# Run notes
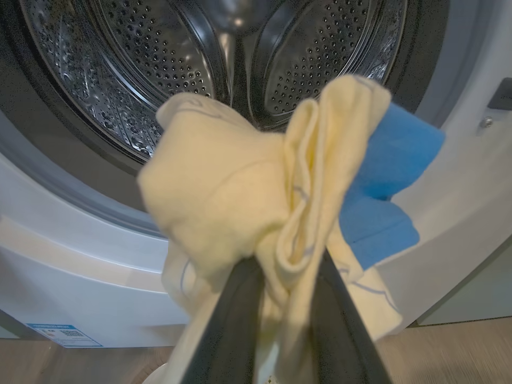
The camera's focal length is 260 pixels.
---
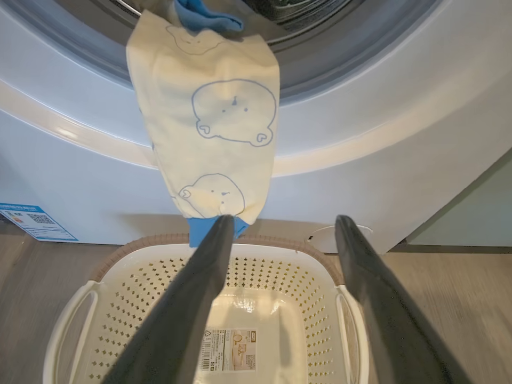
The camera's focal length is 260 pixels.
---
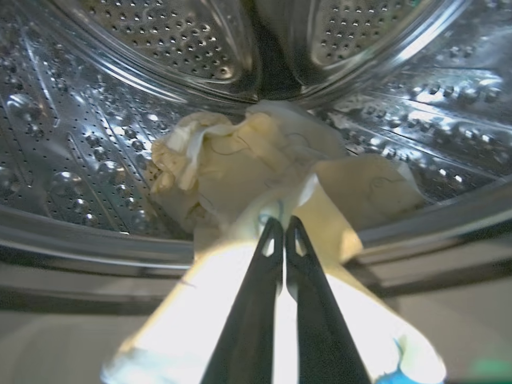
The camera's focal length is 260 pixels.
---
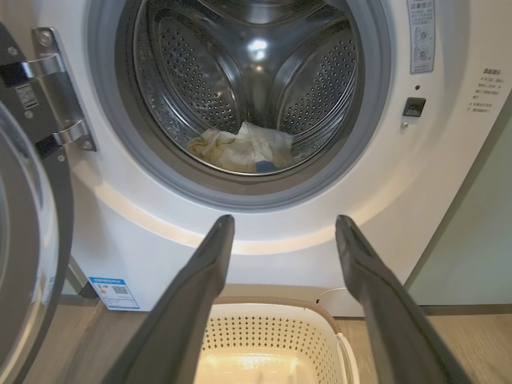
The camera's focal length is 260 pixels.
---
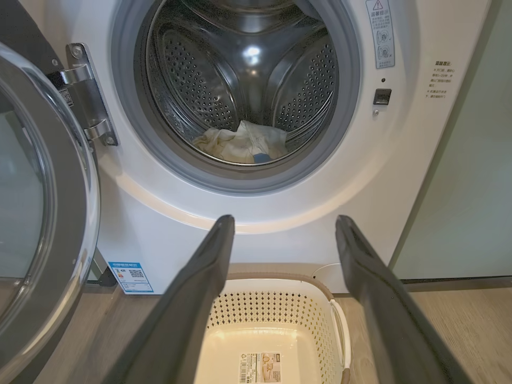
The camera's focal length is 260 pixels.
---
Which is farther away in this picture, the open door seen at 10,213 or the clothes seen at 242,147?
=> clothes
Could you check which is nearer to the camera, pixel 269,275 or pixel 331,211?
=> pixel 331,211
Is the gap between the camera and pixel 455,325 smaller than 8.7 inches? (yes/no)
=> No.
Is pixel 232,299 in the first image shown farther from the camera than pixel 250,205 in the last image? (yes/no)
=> No.
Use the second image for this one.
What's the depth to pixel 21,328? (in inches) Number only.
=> 16.1
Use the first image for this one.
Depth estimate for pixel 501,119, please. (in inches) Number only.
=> 6.5
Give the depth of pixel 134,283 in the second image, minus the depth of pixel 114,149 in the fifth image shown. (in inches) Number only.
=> -2.4
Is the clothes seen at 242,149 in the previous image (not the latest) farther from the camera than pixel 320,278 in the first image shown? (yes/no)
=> Yes.
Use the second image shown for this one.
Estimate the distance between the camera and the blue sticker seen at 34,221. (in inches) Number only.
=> 15.5
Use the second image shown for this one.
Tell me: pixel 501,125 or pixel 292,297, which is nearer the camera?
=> pixel 501,125
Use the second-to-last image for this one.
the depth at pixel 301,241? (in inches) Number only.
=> 16.4
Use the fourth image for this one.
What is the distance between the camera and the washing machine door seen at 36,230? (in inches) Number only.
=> 8.5
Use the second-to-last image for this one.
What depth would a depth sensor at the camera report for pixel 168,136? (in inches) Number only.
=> 16.3
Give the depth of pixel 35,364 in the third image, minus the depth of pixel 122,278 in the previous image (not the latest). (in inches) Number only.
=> -14.5
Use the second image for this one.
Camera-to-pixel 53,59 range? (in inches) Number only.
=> 7.9
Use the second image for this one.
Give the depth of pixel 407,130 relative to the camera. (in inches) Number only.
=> 8.5
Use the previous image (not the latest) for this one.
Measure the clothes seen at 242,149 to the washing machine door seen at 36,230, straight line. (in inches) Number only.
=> 14.6
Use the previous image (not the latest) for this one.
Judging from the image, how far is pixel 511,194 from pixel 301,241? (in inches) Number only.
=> 12.2
